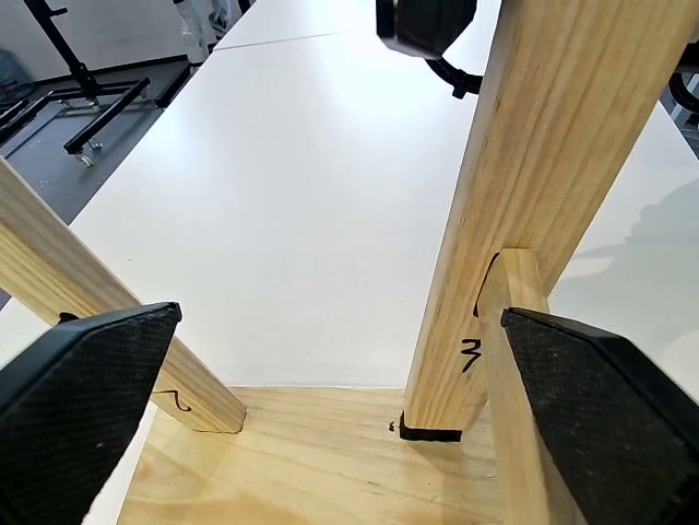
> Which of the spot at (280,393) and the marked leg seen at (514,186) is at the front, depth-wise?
marked leg seen at (514,186)
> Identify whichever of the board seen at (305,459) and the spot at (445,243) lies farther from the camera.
board seen at (305,459)
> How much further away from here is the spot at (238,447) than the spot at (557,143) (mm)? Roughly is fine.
126
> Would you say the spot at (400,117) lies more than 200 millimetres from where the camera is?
yep
